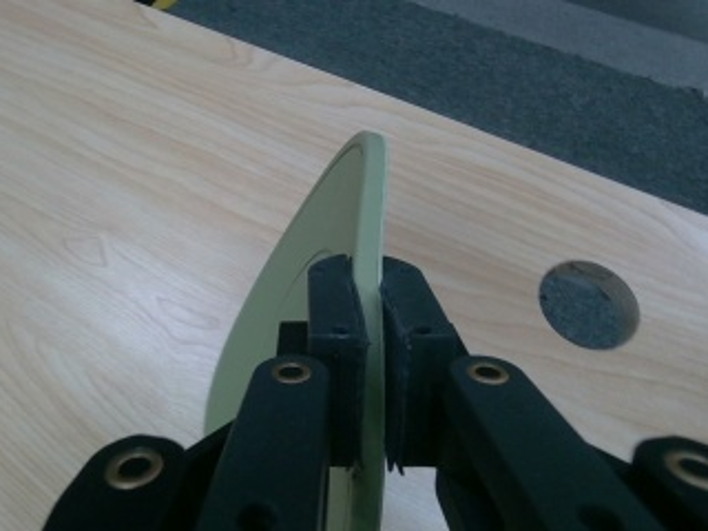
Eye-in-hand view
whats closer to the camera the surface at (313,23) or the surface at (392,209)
That's the surface at (392,209).
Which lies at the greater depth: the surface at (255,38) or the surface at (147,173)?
The surface at (255,38) sits farther back.
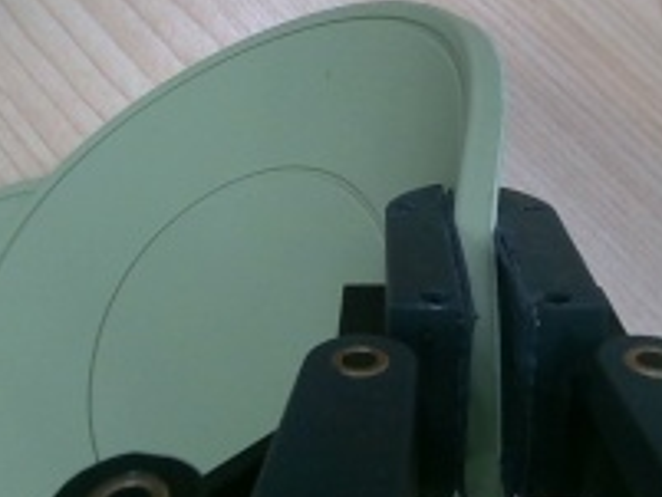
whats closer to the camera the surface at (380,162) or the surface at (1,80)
That's the surface at (380,162).
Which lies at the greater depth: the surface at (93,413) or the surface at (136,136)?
The surface at (136,136) sits farther back.
